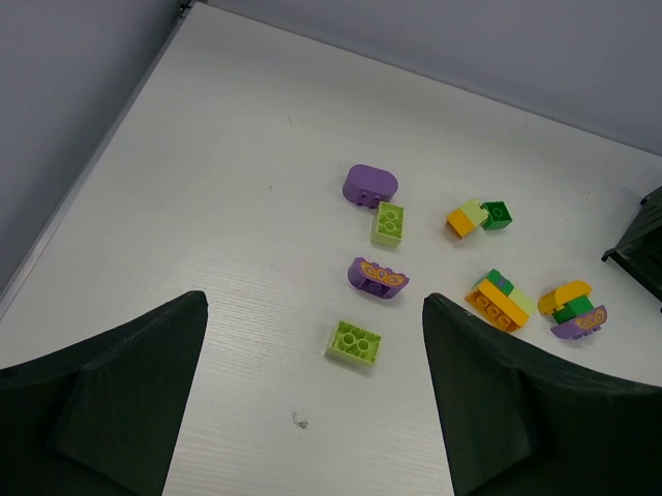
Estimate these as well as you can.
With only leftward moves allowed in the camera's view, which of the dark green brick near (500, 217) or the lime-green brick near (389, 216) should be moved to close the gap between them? the dark green brick
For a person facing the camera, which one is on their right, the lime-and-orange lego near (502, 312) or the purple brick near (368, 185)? the purple brick
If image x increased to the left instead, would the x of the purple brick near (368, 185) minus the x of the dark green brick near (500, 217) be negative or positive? positive
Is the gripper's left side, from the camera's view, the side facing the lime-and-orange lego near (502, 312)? no
